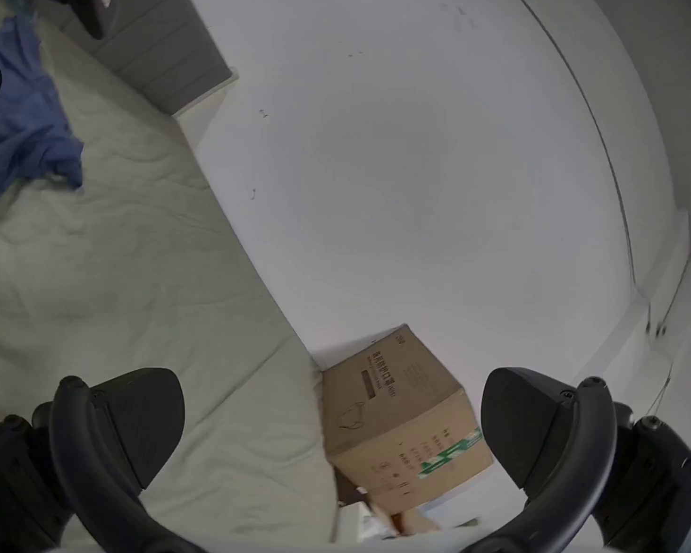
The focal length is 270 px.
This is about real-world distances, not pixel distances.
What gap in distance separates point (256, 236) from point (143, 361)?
2.993 feet

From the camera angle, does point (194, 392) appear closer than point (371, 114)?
Yes

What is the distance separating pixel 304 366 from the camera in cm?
110.7

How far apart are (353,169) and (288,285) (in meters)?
0.62

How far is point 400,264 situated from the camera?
1.28 metres

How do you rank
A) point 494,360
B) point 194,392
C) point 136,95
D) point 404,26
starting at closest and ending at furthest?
1. point 194,392
2. point 136,95
3. point 404,26
4. point 494,360

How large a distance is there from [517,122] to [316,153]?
1.22m

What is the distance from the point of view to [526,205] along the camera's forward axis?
1298 mm

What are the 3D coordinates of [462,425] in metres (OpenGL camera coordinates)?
(0.399, -0.516, -0.781)

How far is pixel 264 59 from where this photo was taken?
1.00 meters

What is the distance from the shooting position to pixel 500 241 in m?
1.32

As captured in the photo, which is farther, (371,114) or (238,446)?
(371,114)

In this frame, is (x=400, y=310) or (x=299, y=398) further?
(x=400, y=310)

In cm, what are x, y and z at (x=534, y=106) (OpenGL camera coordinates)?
(123.9, 103.1, -119.8)

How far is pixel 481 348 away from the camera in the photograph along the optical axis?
1433 millimetres

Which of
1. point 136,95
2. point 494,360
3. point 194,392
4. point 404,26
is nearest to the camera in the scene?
point 194,392

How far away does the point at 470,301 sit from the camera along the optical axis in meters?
1.36

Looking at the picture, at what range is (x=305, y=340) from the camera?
130.0 centimetres

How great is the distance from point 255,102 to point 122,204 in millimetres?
927

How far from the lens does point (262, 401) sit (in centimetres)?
62.3

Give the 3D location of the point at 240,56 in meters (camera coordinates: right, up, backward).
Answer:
(-0.527, 1.108, -0.978)

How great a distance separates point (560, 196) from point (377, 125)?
1.28 metres

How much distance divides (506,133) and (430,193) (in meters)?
0.65
